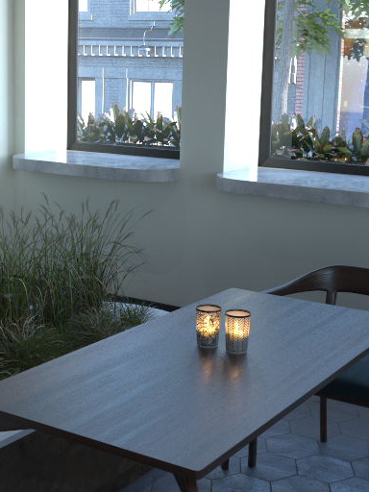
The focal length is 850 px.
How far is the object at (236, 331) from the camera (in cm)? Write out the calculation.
Opposite edges: (237, 309), (237, 354)
Physical size ≈ 13.5 cm
Size in pixels = 354 - 309 = 45 px
Depth = focal length × physical size / size in pixels = 850 × 13.5 / 45 = 255.0 cm
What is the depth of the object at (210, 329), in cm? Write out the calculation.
Opposite edges: (208, 304), (208, 348)
Physical size ≈ 13.4 cm
Size in pixels = 348 - 304 = 44 px
Depth = focal length × physical size / size in pixels = 850 × 13.4 / 44 = 258.9 cm
